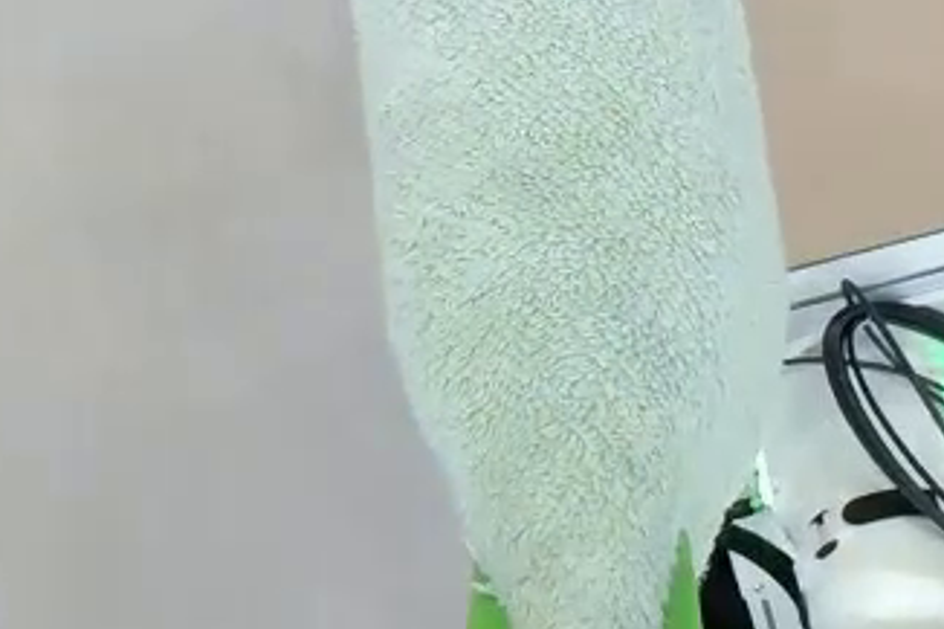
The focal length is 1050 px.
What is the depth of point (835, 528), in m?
0.586
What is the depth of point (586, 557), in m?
0.137
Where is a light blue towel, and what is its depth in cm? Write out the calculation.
Position in the image: (554, 62)
Edge pixels: (390, 309), (779, 248)
Size in the image = √((779 - 390)² + (309 - 248)²) = 394 px
Physical size ≈ 6.4 cm
Distance = focal length · physical size / size in the image = 1050 · 6.4 / 394 = 17.1 cm
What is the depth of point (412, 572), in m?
1.863
